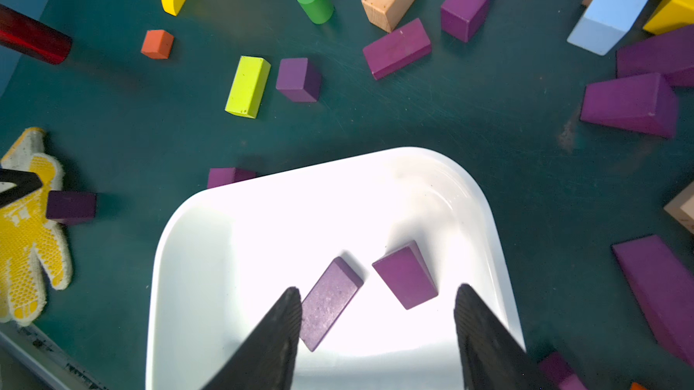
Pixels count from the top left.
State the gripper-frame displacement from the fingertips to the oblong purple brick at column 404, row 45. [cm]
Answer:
2.8 right, then 6.6 up, then 19.5 forward
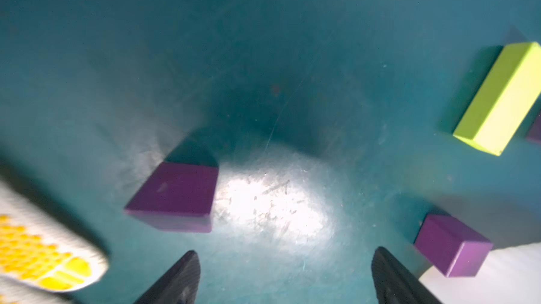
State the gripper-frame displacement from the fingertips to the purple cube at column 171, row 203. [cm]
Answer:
4.8 left, then 2.6 up, then 0.3 forward
